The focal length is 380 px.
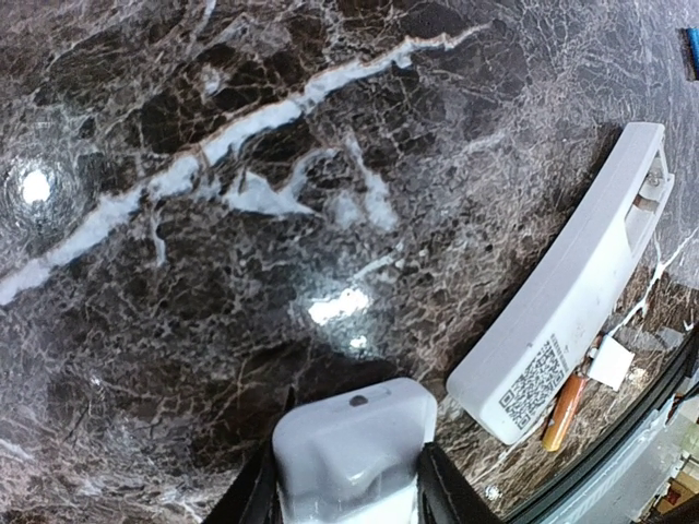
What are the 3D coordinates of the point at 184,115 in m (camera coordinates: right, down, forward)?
(-0.034, -0.032, 0.072)

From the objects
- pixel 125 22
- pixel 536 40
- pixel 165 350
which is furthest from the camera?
pixel 536 40

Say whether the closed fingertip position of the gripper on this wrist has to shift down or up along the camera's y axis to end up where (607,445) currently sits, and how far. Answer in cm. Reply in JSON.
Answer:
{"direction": "down", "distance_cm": 8.9}

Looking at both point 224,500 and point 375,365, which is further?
point 375,365

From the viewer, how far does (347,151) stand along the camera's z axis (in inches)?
3.47

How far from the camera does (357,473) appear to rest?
0.082 metres

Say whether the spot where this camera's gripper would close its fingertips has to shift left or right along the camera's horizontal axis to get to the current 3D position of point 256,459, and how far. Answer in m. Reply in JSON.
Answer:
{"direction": "left", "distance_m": 0.023}

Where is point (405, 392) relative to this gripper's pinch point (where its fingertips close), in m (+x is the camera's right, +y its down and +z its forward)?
(0.016, -0.019, 0.006)

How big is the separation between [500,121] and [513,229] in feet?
0.117

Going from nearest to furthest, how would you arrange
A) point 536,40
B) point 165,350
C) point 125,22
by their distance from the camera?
point 125,22
point 165,350
point 536,40

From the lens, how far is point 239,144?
0.257ft

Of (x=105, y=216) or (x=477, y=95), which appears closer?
(x=105, y=216)

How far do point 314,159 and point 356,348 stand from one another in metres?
0.052

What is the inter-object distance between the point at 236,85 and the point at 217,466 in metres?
0.101

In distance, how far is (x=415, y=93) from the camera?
91mm

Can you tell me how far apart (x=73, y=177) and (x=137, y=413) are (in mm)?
60

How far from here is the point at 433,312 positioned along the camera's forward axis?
0.109 metres

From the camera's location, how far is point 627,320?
17.2cm

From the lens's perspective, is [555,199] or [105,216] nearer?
[105,216]

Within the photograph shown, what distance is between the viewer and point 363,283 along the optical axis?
9.8cm

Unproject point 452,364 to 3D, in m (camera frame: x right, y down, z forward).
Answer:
(0.038, 0.034, 0.118)

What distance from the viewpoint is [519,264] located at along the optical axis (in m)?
0.120

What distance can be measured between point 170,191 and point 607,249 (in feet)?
0.442

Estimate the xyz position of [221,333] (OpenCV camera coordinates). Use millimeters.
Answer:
(-29, 17, 87)

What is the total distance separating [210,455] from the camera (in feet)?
0.305

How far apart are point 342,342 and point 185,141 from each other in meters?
0.064

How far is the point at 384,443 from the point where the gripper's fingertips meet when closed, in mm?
14
